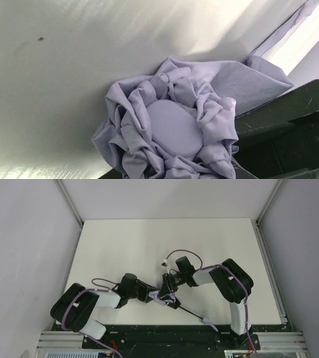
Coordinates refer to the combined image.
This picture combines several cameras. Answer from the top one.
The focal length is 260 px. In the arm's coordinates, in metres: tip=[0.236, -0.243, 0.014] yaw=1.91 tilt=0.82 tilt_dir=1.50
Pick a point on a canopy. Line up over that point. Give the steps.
Canopy: at (166, 159)
Spot straight below the gripper: (154, 125)
Gap right in the image ≈ -0.016 m (measured parallel to the ground, though from here the point appears right of the landing spot)
Gap up in the image ≈ 0.049 m (measured parallel to the ground, though from here the point appears below the landing spot)
Image right, in the arm's axes = (cos(yaw), sin(yaw)) = (cos(1.91), sin(1.91)) = (-0.333, 0.943)
Image up, in the arm's axes = (-sin(yaw), cos(yaw)) = (-0.943, -0.333)
Move = gap right × image right + gap up × image up = -0.016 × (-0.333, 0.943) + 0.049 × (-0.943, -0.333) = (-0.041, -0.031) m
New position = tip + move = (0.236, -0.243) + (-0.041, -0.031) = (0.195, -0.274) m
Distance to move = √((-0.041)² + (-0.031)²) = 0.051 m
Already lined up (within 0.02 m)? 0.051 ≥ 0.02, so no
